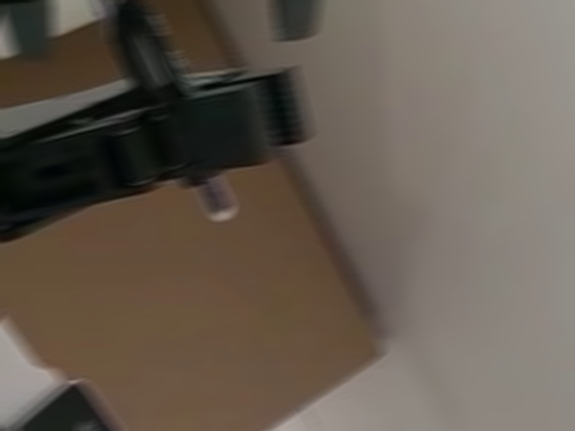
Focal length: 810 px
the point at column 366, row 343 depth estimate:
83.0 centimeters.
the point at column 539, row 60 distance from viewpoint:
55.1 centimeters.
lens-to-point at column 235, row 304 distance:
76.5 centimeters.
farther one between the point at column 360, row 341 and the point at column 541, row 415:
The point at column 360, row 341.
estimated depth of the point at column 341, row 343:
81.6 centimeters.
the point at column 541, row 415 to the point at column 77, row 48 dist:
52.0 centimeters.
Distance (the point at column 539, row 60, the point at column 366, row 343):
37.1 centimeters.
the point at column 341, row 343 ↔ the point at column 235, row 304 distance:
12.4 centimeters.
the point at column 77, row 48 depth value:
74.7 centimeters.
